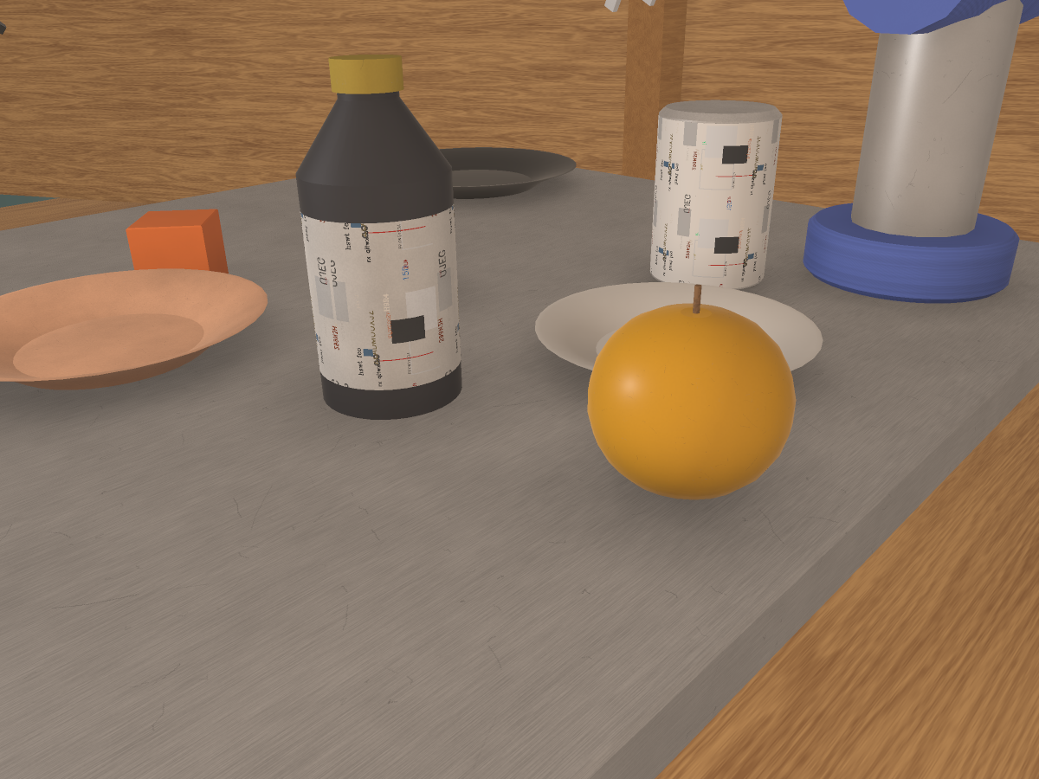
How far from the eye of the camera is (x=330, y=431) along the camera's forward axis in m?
0.376

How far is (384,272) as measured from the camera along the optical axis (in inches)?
14.01

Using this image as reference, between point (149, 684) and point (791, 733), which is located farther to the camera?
point (791, 733)

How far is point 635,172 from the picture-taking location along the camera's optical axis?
357.6 cm

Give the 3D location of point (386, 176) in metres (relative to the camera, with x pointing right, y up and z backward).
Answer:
(-0.054, 0.086, -0.342)

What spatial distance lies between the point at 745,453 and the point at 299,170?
0.218 meters

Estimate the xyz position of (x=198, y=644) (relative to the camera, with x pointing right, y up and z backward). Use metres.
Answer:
(-0.096, -0.076, -0.254)

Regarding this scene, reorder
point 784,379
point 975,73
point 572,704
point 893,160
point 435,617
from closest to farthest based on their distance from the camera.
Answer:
point 572,704 → point 435,617 → point 784,379 → point 975,73 → point 893,160

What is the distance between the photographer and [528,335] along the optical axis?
47.7cm

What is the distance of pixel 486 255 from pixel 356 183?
28.4cm

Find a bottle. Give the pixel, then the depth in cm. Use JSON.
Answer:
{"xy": [380, 249], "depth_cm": 35.2}

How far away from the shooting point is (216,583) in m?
0.280

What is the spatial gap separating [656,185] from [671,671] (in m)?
0.363

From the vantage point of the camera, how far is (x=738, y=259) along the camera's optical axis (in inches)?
20.61

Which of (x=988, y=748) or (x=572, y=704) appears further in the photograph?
(x=988, y=748)

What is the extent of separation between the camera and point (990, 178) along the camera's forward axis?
3290mm

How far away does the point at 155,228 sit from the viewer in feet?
1.723

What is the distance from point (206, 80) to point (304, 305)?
159.36 inches

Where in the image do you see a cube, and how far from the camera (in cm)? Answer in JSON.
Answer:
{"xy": [177, 241], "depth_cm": 53.0}
